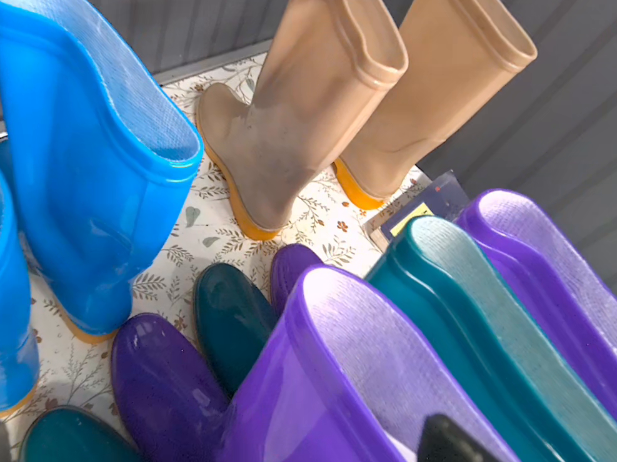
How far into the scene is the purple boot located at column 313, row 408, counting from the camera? approx. 18.5 cm
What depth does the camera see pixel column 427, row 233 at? approx. 22.5 cm
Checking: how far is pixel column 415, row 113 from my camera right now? approx. 51.7 cm
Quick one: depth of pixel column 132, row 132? approx. 20.1 cm
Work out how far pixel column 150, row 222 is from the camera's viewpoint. approx. 23.1 cm
